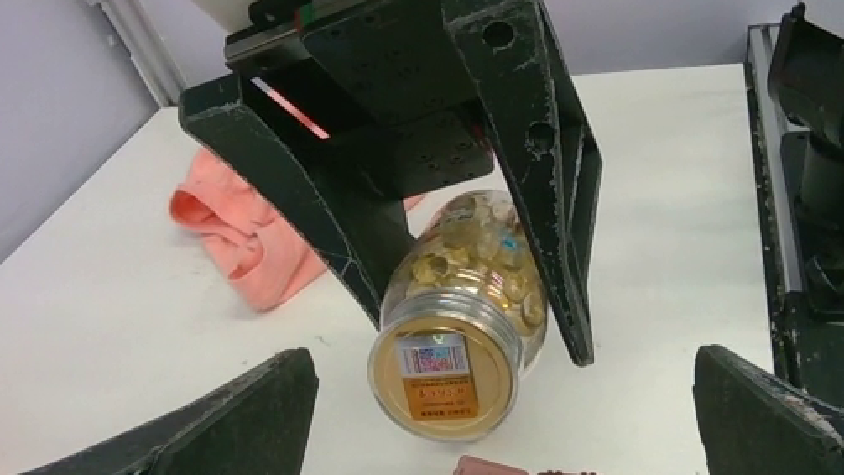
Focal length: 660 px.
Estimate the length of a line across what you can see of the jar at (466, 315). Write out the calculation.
Physical size: about 4.8 cm
Opposite edges: (391, 279), (539, 351)
Size in pixels = sqrt((539 - 391)^2 + (351 - 279)^2) = 165 px
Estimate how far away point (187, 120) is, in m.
0.168
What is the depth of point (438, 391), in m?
0.168
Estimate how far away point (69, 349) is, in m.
0.521
